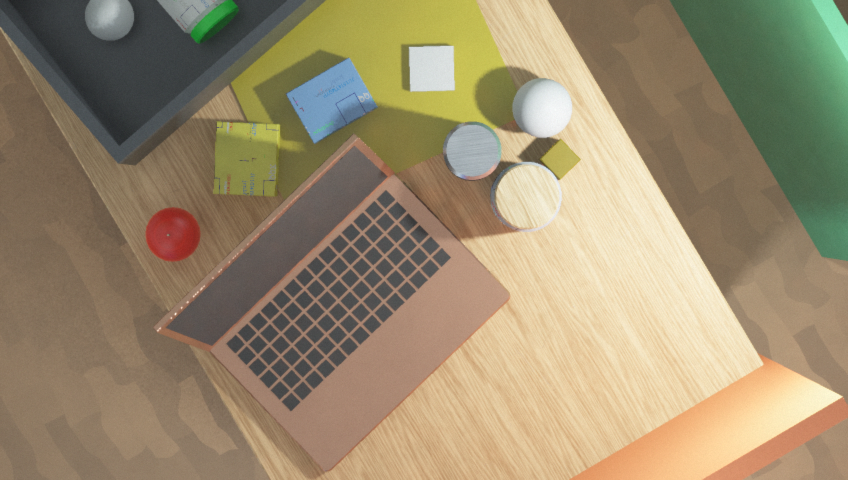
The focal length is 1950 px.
> Under 15 feet from the camera, the laptop at x=339, y=303?
yes
> Under 10 feet from the camera, the ball at x=109, y=18?
yes
> Under 5 feet from the camera, the can at x=472, y=151?
no
> Under 4 feet from the camera, the surface at x=144, y=117?
no
> Under 6 feet from the camera, the surface at x=247, y=477?
no
> Under 10 feet from the camera, the surface at x=259, y=343?
yes
> What's the camera's distance to the surface at x=249, y=246?
7.0 feet
